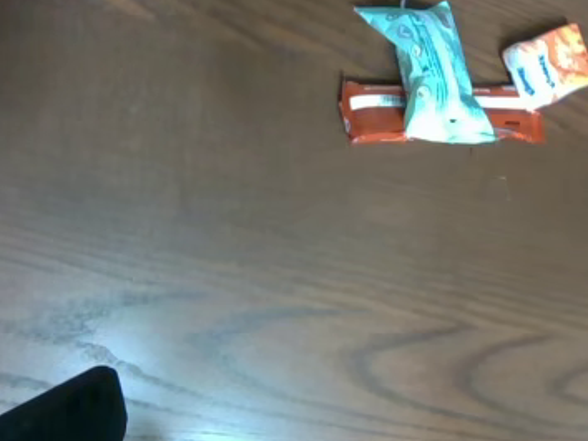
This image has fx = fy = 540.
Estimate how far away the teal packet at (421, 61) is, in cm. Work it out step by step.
Physical span: about 10.4 cm
Edges: (402, 7), (450, 141)
Span in pixels = sqrt((450 - 402)^2 + (141 - 7)^2) = 142 px
Distance = focal length * physical span / span in pixels = 540 * 10.4 / 142 = 39.5 cm
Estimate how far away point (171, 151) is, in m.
0.376
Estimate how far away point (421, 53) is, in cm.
38.0
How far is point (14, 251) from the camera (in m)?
0.347
